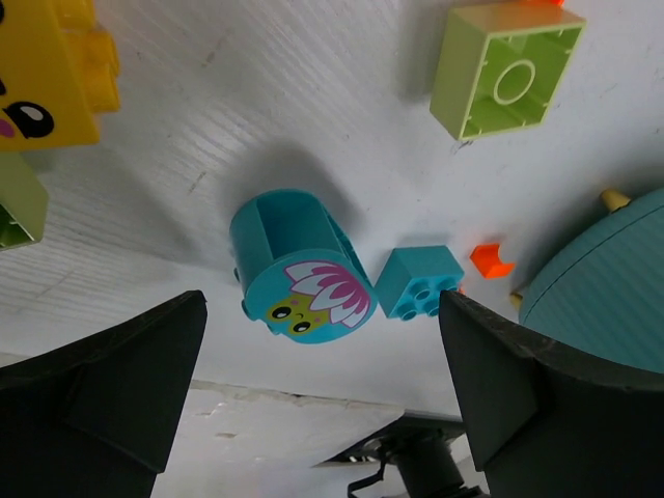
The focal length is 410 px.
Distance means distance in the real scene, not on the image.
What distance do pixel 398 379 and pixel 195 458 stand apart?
166mm

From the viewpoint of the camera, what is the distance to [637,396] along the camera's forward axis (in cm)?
5.1

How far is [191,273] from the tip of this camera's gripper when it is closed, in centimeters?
5.2

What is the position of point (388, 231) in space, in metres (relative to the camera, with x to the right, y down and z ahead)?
(0.024, -0.010, 0.181)

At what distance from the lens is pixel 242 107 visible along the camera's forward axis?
0.117m

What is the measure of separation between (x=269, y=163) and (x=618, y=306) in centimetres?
17.8

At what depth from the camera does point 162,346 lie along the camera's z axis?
11.3 centimetres

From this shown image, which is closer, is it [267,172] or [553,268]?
[267,172]

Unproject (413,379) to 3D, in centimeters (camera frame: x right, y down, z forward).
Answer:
(6.6, 10.4, 33.9)

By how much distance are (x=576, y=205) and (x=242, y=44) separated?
0.195 meters

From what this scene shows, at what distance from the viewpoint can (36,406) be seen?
0.066 m

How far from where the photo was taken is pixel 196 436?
272 millimetres

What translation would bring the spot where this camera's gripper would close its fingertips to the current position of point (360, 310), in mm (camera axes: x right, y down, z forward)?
(16, 6, 12)

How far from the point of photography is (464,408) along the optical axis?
12.0 cm

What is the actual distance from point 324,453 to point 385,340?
210mm

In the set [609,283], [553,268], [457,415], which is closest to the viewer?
[609,283]

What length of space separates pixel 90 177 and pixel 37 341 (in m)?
0.085

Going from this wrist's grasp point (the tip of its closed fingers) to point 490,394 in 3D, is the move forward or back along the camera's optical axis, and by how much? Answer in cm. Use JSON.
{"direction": "back", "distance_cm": 5.0}

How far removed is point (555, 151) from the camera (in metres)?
0.179

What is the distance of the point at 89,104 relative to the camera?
0.248 feet

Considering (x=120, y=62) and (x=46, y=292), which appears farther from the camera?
(x=46, y=292)

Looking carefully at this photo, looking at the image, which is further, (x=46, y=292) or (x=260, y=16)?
(x=46, y=292)

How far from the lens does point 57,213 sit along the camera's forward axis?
122mm

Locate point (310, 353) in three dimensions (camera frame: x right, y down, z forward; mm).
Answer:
(-14, 59, 243)

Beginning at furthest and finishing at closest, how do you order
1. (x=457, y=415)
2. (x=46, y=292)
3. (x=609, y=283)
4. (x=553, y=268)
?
(x=457, y=415) → (x=553, y=268) → (x=609, y=283) → (x=46, y=292)

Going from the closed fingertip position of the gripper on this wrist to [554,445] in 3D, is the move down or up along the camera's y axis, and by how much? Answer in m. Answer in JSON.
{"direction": "down", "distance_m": 0.017}

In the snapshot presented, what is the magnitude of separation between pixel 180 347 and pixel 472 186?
0.134 meters
